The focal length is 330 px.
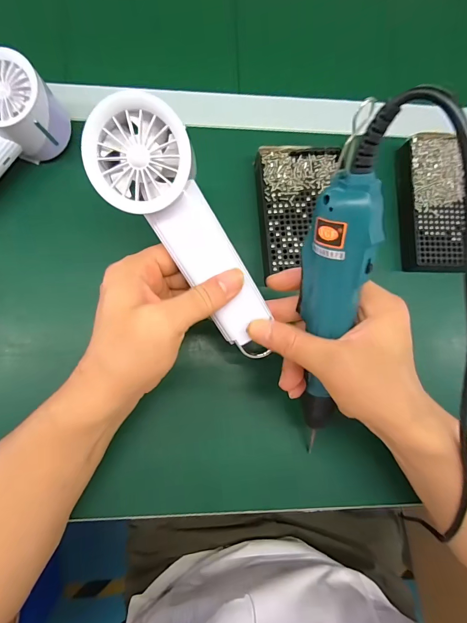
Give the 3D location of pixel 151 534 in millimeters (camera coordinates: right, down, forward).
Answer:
(-110, 299, 418)

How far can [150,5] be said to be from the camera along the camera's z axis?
41.07 inches

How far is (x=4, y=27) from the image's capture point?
2.977 feet

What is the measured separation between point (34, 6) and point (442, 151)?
1149 mm

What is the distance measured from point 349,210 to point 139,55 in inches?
49.46

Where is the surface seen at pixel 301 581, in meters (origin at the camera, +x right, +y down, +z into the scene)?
(0.070, 0.279, 0.327)

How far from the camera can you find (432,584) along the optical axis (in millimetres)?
748

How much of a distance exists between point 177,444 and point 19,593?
0.553 ft

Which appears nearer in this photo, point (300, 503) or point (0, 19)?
point (300, 503)

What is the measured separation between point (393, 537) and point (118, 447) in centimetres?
42.0

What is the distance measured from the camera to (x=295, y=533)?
424 millimetres

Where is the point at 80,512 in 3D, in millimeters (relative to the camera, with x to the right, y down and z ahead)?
(-136, 179, 276)

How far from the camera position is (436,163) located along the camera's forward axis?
0.367 m

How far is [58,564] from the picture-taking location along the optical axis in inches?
34.30

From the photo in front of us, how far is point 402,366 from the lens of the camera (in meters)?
0.219

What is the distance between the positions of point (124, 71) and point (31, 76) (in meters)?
1.044

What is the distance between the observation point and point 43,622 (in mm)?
791

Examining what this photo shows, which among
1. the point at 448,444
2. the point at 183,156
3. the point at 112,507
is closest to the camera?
the point at 183,156

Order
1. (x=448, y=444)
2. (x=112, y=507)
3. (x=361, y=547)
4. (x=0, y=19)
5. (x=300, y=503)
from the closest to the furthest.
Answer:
(x=448, y=444) < (x=112, y=507) < (x=300, y=503) < (x=361, y=547) < (x=0, y=19)

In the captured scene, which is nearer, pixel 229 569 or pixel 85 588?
pixel 229 569

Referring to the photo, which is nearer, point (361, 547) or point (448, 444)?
point (448, 444)

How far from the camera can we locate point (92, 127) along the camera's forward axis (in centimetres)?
19.2

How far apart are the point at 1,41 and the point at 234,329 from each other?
1181 mm
